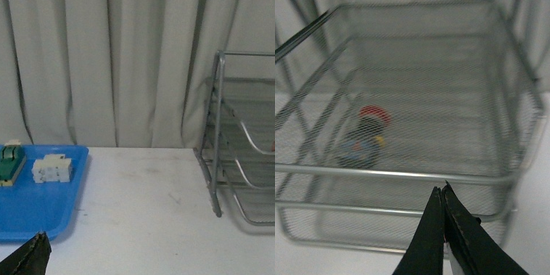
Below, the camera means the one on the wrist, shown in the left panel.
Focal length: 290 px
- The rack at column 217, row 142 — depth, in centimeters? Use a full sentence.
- The distance from the camera to the rack at column 217, row 142 is 54.9 centimeters.
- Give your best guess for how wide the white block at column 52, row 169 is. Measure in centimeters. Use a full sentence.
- To grasp the white block at column 52, row 169, the gripper must open about 8.1 centimeters.
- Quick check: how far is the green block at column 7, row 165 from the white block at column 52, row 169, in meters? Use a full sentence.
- Measured in 3D, the distance from the green block at column 7, row 165 to the white block at column 52, row 169 is 0.103 meters.
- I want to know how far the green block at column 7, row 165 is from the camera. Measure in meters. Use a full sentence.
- Measured from the camera, the green block at column 7, row 165 is 0.622 meters away.
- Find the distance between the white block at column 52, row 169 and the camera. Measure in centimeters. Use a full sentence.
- The white block at column 52, row 169 lies at roughly 60.7 centimeters from the camera.
